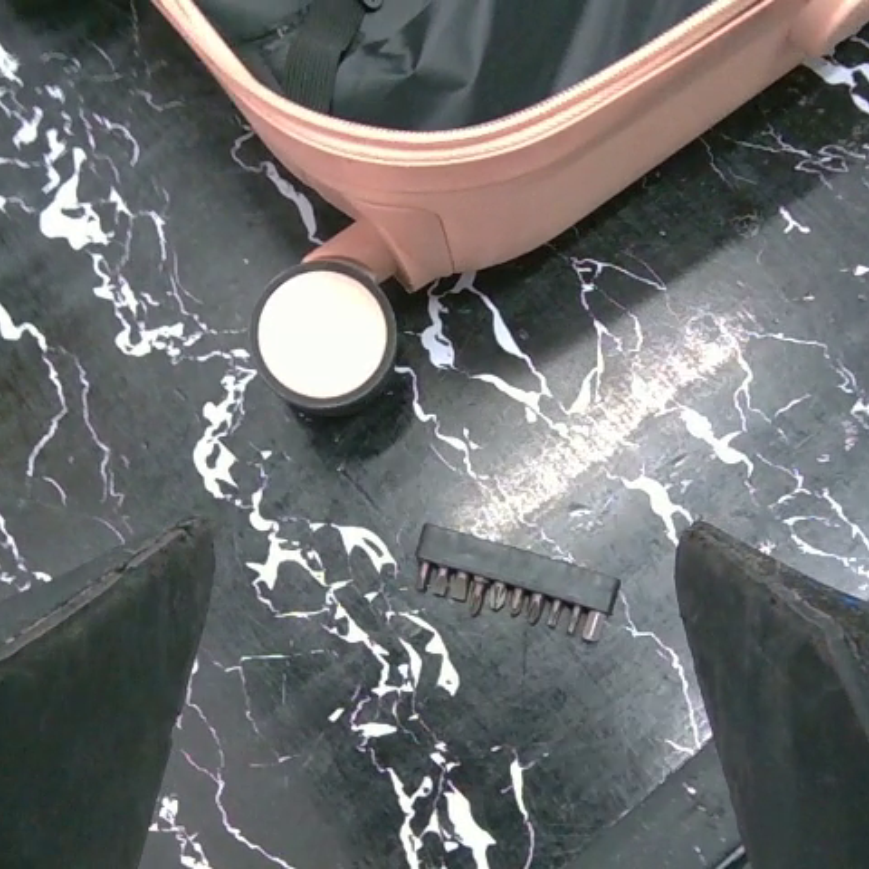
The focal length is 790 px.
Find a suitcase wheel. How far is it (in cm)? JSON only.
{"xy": [324, 324], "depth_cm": 28.3}
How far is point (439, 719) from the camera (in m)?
0.290
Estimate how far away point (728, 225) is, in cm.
33.5
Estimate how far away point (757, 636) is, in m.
0.110
